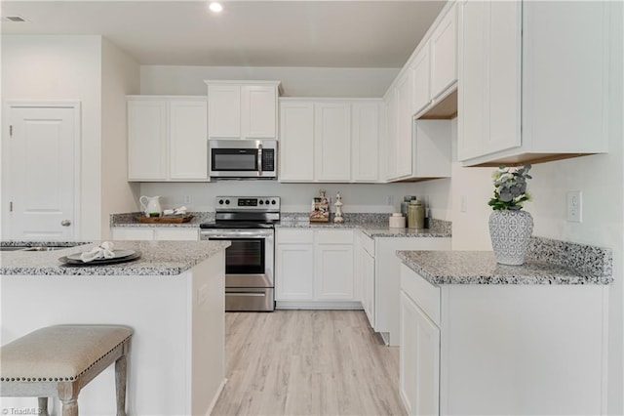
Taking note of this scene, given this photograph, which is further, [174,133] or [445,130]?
[174,133]

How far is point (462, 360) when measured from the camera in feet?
4.71

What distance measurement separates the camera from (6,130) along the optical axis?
145 inches

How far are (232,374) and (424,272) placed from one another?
1646 mm

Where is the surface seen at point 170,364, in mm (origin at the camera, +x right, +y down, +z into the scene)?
(-643, 709, 1719)

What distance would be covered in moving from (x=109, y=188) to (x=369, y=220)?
9.23 ft

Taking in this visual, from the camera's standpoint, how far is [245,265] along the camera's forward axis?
3.93 metres

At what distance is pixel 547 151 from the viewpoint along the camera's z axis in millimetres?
1324

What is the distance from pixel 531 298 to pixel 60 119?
415 centimetres

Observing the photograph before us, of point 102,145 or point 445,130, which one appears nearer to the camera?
point 445,130

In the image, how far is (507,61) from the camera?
140 cm

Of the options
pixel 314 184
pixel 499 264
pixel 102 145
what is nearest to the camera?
pixel 499 264

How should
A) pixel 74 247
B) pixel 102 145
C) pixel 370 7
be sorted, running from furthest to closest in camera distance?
pixel 102 145 → pixel 370 7 → pixel 74 247

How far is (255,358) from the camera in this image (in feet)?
9.11

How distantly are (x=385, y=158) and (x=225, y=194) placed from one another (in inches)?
75.1

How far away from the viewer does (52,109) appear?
369 centimetres

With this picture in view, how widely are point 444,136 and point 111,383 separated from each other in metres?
2.76

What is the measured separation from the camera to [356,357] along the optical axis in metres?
2.80

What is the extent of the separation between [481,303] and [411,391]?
66 cm

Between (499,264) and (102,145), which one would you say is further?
(102,145)

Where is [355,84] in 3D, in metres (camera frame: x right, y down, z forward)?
(0.52, -1.47, 4.53)

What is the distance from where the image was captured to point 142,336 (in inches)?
67.6

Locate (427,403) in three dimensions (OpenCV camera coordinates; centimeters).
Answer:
(47, 80, 155)
